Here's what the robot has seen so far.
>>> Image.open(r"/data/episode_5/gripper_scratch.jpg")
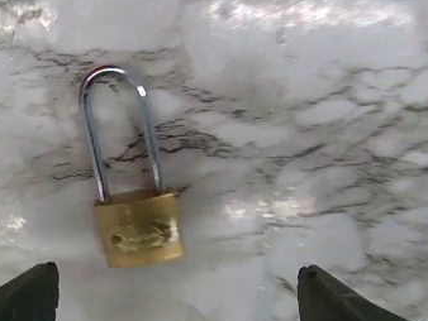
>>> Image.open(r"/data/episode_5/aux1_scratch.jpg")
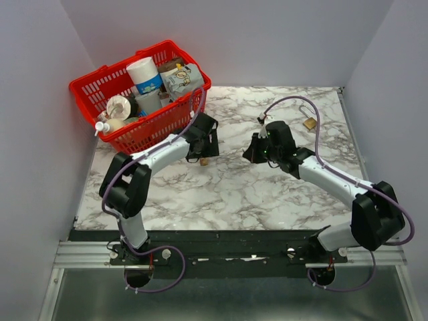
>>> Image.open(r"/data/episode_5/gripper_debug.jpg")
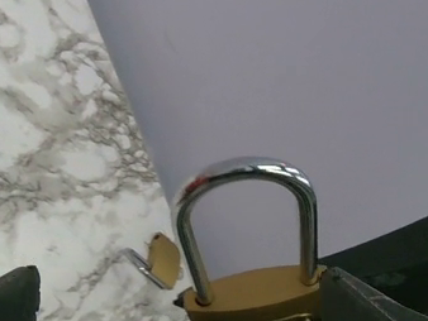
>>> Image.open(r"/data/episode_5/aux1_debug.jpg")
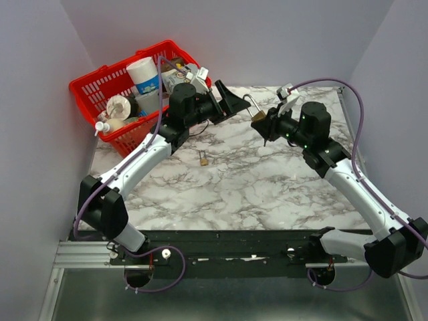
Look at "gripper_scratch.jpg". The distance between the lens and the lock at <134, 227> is one hundred eighty-one millimetres.
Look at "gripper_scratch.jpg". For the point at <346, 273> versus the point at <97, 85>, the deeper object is the point at <346, 273>.
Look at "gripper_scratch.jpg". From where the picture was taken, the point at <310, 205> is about two hundred five millimetres away.
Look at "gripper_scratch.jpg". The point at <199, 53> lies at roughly one hundred eighty-two millimetres from the camera.
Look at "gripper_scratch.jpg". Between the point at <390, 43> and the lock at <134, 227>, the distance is one hundred nineteen millimetres.
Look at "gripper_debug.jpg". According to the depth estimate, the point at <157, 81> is seven hundred sixty-eight millimetres from the camera.
